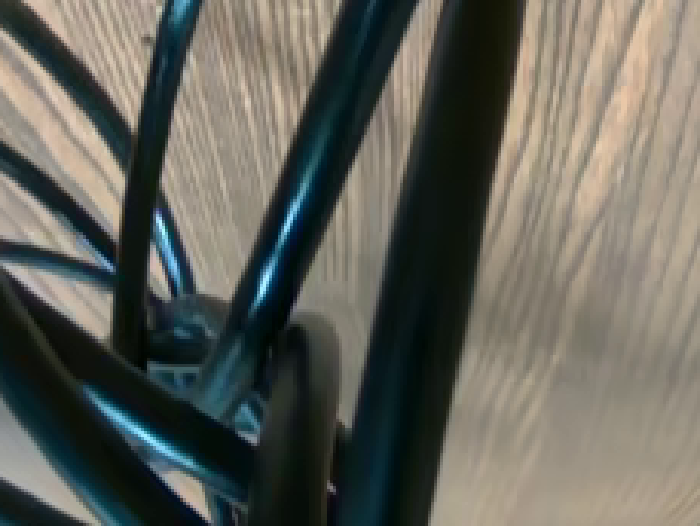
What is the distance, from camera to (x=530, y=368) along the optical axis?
0.463m

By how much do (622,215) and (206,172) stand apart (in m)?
0.145

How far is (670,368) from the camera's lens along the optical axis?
18.13 inches

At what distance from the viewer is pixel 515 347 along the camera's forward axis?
0.444 m

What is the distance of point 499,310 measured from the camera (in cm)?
41.5

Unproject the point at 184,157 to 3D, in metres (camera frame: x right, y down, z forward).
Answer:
(-0.053, -0.034, 0.328)

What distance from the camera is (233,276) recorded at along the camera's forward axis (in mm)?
391

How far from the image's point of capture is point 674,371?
46.4 centimetres

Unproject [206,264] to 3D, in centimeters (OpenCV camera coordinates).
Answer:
(-5.5, 0.1, 38.4)

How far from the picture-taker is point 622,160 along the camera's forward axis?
323 millimetres

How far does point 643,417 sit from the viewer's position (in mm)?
515

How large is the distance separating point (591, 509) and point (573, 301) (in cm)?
30.6

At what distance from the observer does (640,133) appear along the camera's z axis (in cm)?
31.1

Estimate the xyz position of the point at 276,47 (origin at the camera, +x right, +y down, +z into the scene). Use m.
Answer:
(-0.020, -0.059, 0.282)
